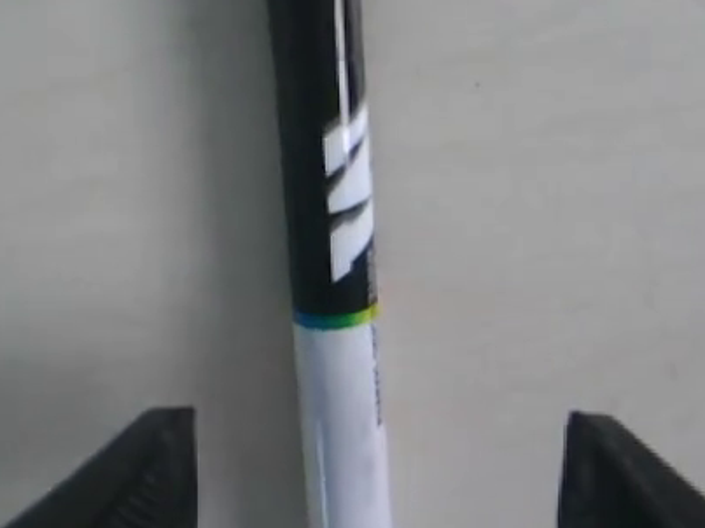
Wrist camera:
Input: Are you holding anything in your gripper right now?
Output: No, my gripper is open and doesn't appear to be holding anything.
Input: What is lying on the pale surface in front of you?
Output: A black-and-white pen or marker.
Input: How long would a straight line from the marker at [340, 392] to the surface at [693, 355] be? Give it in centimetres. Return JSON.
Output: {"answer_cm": 6.9}
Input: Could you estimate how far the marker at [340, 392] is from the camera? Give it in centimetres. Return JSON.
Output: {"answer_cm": 14.9}
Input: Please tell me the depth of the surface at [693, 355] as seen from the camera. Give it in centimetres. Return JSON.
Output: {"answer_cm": 16.3}
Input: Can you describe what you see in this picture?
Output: A slim black-and-white pen or marker with a thin blue-to-yellow band lies on a plain pale surface, with two dark gripper fingertips at the bottom corners.
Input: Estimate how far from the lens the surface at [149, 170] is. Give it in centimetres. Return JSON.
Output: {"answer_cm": 15.0}
